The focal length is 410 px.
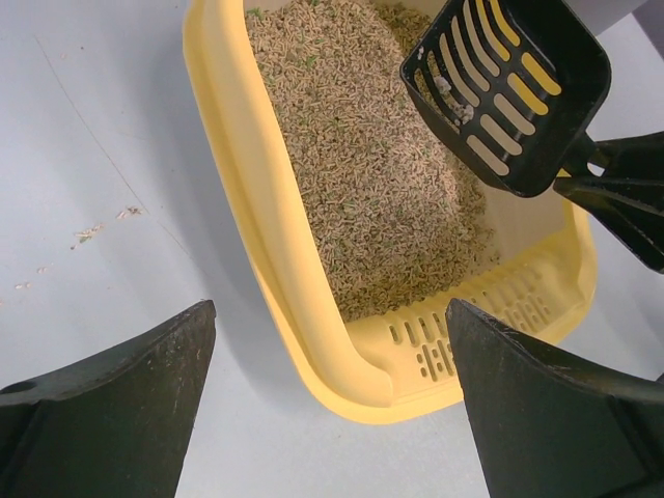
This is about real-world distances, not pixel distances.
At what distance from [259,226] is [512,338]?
0.671ft

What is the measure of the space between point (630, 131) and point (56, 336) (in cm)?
65.9

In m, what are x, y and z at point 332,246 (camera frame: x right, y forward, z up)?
(0.001, 0.352, 0.007)

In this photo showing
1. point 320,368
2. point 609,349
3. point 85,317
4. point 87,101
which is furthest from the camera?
point 609,349

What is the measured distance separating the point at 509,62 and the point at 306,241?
0.164 m

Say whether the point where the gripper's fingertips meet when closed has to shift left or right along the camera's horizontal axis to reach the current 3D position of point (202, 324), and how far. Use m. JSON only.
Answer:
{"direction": "left", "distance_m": 0.041}

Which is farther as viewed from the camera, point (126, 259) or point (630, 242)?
point (126, 259)

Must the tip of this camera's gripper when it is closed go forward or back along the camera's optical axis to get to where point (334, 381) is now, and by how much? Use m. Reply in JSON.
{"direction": "forward", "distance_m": 0.114}

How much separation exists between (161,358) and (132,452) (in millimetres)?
22

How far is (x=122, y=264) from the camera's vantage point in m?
0.333

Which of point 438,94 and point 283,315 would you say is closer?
point 438,94

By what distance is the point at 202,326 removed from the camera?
0.134 meters

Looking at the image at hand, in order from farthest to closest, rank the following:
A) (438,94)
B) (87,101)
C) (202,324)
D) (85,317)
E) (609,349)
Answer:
(609,349) > (87,101) > (85,317) > (438,94) > (202,324)

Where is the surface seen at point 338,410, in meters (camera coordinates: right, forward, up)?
(0.005, 0.270, -0.104)

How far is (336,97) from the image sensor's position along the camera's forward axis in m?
0.370

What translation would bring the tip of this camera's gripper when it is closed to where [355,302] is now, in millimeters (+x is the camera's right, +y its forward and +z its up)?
(23, 214, -25)

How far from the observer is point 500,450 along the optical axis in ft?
0.326

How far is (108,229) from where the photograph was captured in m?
0.334

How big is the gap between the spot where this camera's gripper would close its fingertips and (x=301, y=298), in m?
0.107

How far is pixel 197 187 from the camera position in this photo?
14.05 inches

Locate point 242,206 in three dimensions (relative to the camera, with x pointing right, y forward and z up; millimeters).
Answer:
(-62, 281, 33)

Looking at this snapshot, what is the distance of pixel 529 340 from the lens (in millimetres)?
98

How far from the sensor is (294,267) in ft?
0.816

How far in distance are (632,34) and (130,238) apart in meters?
0.670

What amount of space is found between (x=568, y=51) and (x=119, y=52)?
359 millimetres

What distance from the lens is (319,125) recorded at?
1.211 feet

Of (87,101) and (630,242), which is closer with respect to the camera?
(630,242)
